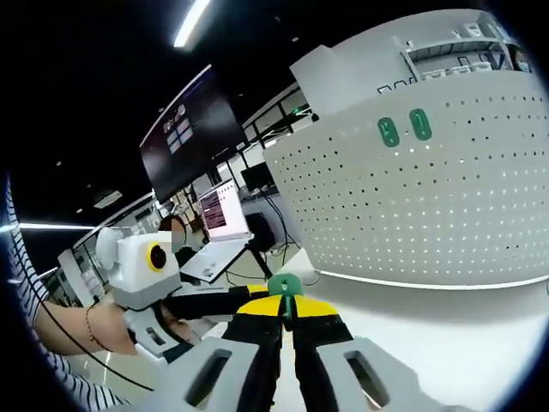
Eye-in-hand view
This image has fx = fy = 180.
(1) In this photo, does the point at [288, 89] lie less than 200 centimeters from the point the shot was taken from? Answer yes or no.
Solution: No.
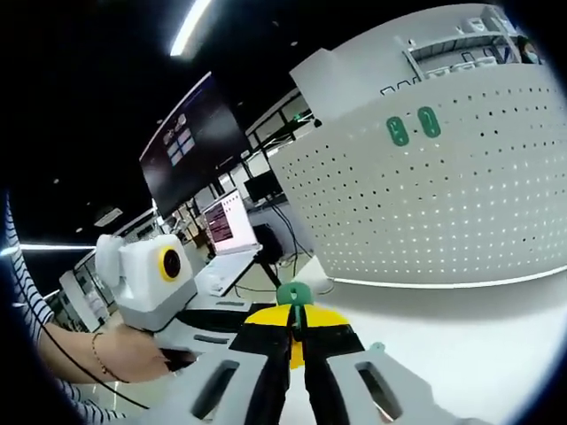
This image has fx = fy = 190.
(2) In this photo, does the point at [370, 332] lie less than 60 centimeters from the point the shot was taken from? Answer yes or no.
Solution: Yes.
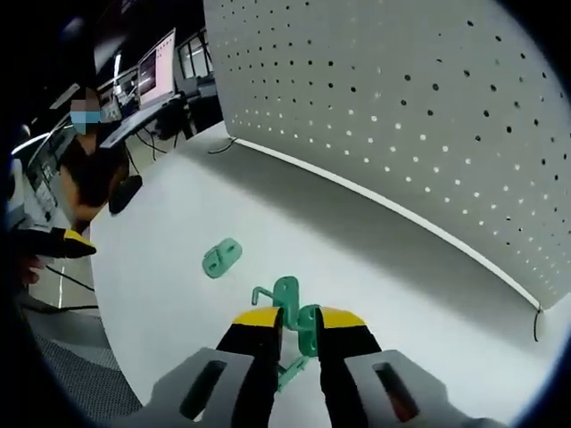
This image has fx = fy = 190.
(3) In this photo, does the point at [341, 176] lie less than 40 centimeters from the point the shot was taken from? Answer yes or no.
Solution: Yes.
